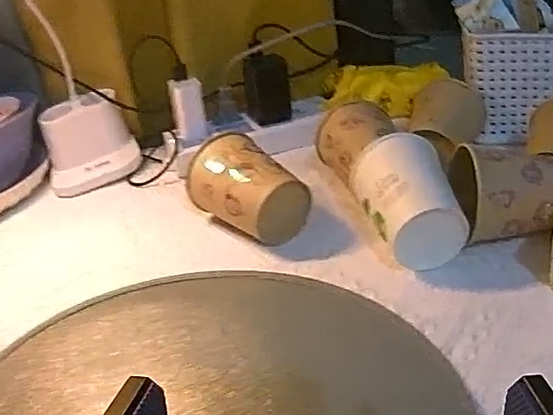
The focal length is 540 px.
**Question:** If the wrist turned the camera toward the white cup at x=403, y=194, would it be turning left or right?
**Answer:** right

**Question:** Left or right: which direction should I push the white cup to widen its gap from the photo's centre line?
**Answer:** right

**Question:** If the goal is to get the white basket at x=516, y=70 farther from the photo's vertical midline, should I tap its right or left side?
**Answer:** left

